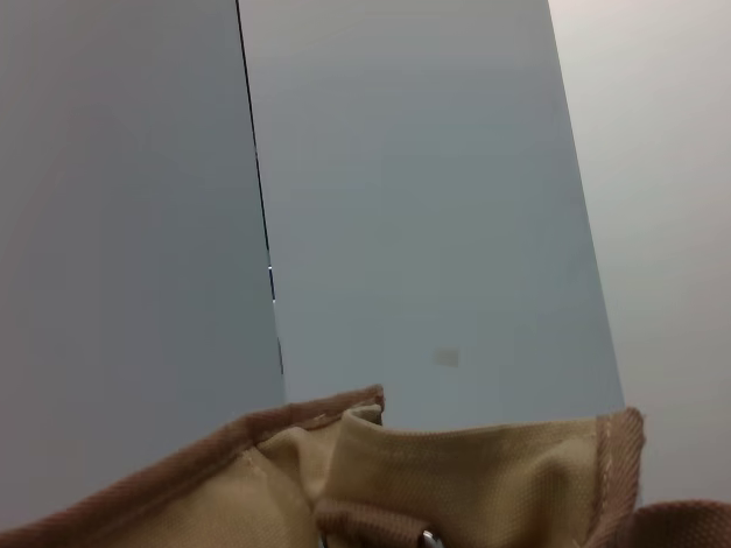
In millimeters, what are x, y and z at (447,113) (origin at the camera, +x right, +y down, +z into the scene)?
(105, -207, 920)

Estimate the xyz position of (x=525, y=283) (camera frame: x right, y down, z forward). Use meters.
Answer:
(0.204, 0.013, 0.910)

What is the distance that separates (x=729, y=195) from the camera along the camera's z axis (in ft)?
3.074

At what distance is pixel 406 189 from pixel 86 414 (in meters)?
0.478

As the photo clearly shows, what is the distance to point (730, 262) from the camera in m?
0.932

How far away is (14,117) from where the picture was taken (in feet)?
1.837

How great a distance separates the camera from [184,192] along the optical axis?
73.9 centimetres

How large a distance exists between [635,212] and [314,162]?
46.7cm

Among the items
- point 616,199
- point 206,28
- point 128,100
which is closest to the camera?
point 128,100

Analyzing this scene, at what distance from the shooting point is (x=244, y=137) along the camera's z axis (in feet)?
2.858

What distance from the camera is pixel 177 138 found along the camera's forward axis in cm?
74.8

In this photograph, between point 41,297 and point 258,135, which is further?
point 258,135

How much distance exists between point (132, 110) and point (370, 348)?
374mm

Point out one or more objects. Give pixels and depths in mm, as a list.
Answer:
- grey panelled wall (400, 226): 882 mm

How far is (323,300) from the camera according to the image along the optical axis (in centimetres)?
84.5

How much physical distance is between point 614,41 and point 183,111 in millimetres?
638

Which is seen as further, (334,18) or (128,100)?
(334,18)

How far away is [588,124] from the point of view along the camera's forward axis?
1.063 metres
